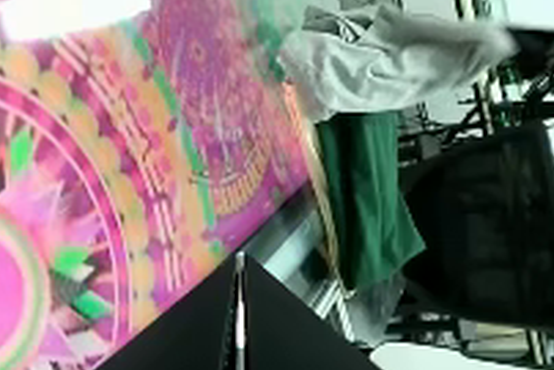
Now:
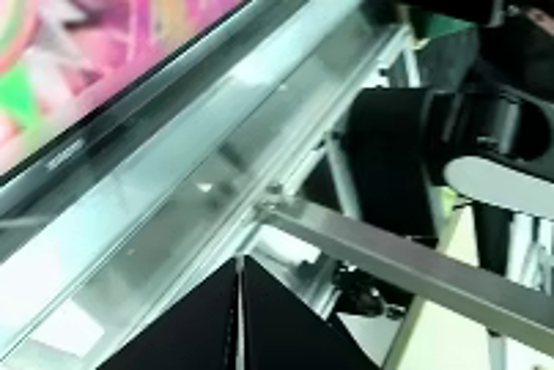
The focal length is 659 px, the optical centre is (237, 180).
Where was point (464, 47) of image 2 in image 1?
[393, 286]
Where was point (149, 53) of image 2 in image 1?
[129, 335]
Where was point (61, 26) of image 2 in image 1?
[65, 325]
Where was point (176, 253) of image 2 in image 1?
out of view
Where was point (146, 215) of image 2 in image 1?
out of view
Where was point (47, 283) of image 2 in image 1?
out of view
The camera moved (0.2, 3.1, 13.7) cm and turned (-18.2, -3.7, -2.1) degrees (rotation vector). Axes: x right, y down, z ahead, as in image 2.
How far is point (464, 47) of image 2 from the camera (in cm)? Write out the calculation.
In image 1: (393, 286)
Lens distortion: small
With the camera's turn undone = (393, 286) rotated by (18.2, 3.7, 2.1) degrees = (439, 81)
Shift in y = 81 − 47 = 34 px
Pixels from centre = 81 − 180 = -99 px
Depth = (focal length × move down − pixels from centre × move ahead) ÷ shift = (659 × 3.1 − (-99) × 13.7) ÷ 34 = (2042.9 − (-1356.3)) ÷ 34 = 3399.2 ÷ 34 = 100.0 cm
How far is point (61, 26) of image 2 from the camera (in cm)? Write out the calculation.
In image 1: (65, 325)
Lens distortion: small
With the camera's turn undone = (65, 325) rotated by (18.2, 3.7, 2.1) degrees = (111, 107)
Shift in y = 107 − 26 = 81 px
Pixels from centre = 107 − 180 = -73 px
Depth = (focal length × move down − pixels from centre × move ahead) ÷ shift = (659 × 3.1 − (-73) × 13.7) ÷ 81 = (2042.9 − (-1000.1)) ÷ 81 = 3043 ÷ 81 = 37.6 cm
